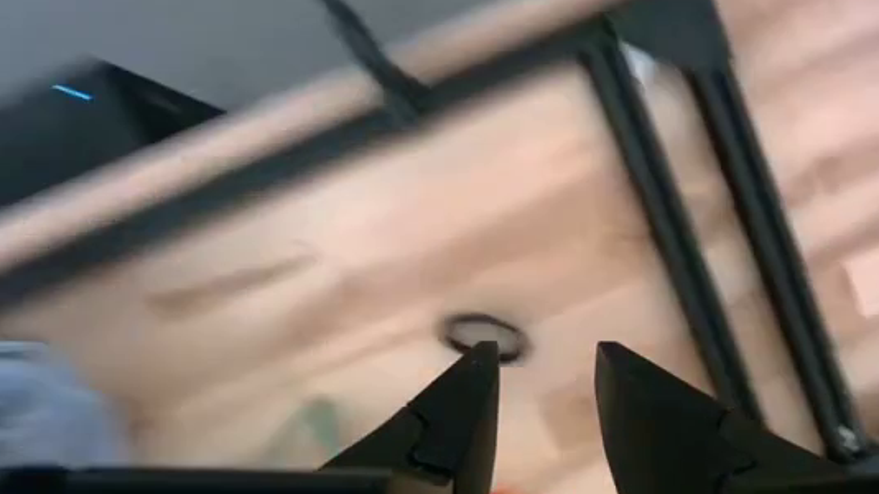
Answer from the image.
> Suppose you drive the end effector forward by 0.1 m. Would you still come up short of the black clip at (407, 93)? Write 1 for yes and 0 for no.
1
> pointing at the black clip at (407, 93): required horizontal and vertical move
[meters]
0.065 m to the left and 0.042 m up, roughly.
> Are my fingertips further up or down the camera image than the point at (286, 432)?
The fingertips are further up in the camera image.
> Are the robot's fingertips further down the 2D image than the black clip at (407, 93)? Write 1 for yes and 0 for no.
1.
